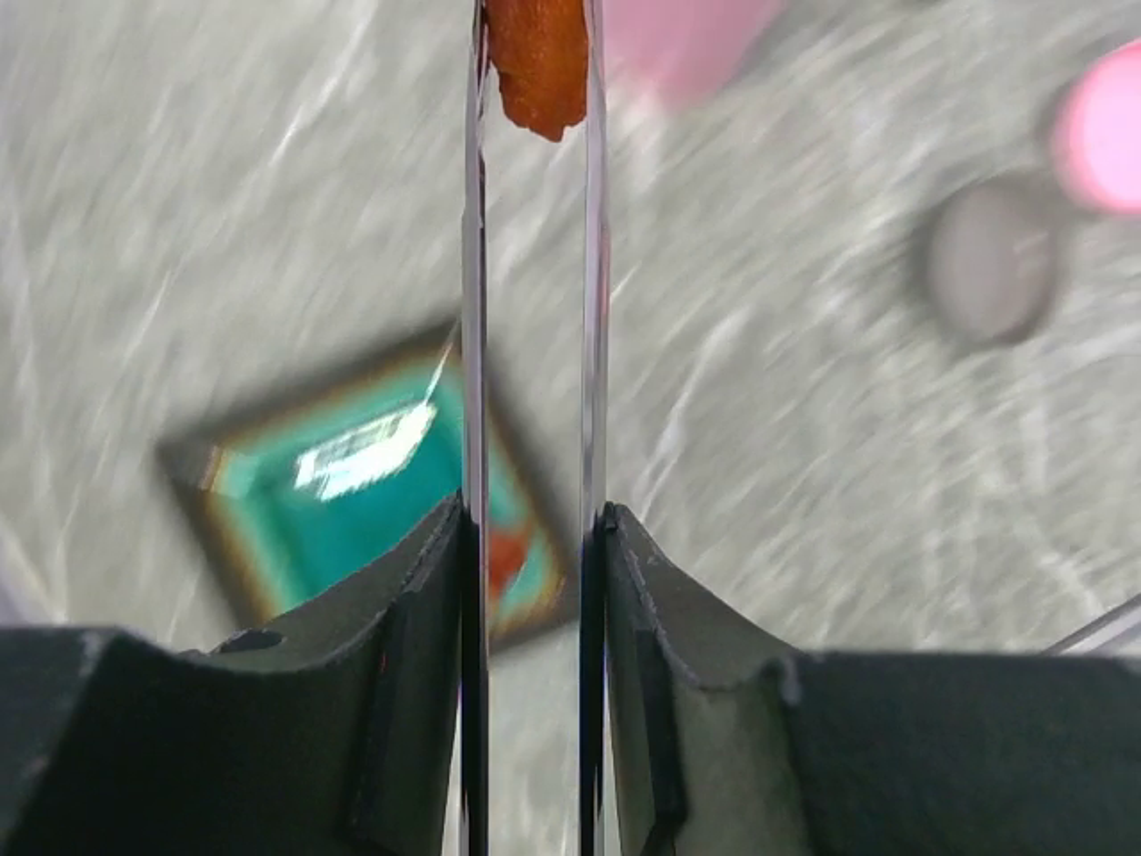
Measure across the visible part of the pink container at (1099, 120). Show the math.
Actual size ~ 9.4 cm
Opposite edges: (1097, 63), (1097, 207)
Size in pixels = 207 - 63 = 144 px
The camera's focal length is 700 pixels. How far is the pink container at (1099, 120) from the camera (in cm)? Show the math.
Depth = focal length * actual size / size in pixels = 700 * 9.4 / 144 = 45.7 cm
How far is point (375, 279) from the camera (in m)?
0.43
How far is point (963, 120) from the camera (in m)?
0.47
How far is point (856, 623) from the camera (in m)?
0.47
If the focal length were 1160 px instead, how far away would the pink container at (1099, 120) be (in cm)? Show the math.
Depth = focal length * actual size / size in pixels = 1160 * 9.4 / 144 = 75.7 cm
